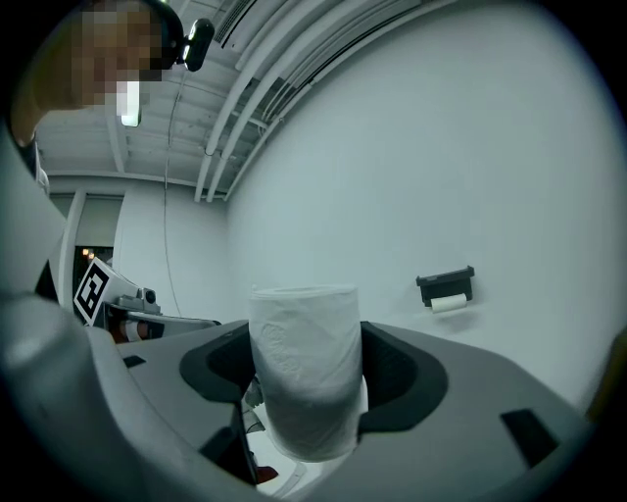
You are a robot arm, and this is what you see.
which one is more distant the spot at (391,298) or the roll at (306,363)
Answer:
The spot at (391,298)
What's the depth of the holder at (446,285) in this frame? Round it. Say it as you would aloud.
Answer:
Thirty-eight centimetres
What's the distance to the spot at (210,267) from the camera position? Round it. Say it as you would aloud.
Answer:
One hundred eighty-two centimetres
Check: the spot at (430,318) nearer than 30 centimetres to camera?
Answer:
No
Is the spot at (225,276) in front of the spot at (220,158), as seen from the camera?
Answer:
No
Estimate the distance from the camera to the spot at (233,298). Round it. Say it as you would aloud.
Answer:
One hundred eighty-four centimetres
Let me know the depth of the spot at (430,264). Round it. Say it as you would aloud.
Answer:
Forty-three centimetres
